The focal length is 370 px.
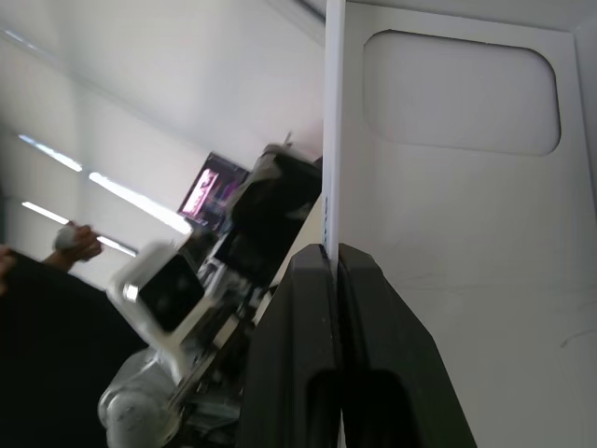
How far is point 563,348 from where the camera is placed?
12.1cm

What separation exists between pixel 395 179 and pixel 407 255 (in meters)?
0.03

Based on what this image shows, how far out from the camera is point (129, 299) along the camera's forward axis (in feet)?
0.64

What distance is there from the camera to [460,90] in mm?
144

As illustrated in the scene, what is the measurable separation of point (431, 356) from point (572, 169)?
128 millimetres

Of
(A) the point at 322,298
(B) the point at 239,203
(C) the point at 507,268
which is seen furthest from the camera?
(B) the point at 239,203

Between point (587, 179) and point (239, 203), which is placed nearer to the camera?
point (587, 179)

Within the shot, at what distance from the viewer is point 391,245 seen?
120 millimetres

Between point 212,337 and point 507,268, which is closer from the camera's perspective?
point 507,268

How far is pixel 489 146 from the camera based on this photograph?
0.14 meters

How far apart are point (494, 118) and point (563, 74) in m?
0.04

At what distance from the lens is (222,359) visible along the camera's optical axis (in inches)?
9.00

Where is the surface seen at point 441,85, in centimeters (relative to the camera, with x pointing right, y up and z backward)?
(5.8, 5.4, -14.3)

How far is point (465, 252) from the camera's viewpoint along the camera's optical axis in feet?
0.41

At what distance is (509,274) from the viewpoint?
0.12 meters

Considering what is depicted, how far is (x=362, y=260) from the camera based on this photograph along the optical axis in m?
0.08

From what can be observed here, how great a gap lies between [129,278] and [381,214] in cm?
14.6

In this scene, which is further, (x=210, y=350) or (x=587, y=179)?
(x=210, y=350)

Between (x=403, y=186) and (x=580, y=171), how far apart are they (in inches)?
3.14

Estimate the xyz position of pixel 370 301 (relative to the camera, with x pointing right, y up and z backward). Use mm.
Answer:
(14, -14, -68)

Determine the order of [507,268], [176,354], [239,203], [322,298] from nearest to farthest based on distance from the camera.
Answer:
[322,298] → [507,268] → [176,354] → [239,203]

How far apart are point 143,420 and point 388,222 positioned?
0.25m

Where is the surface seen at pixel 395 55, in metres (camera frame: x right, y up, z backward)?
(0.040, 0.066, -0.144)
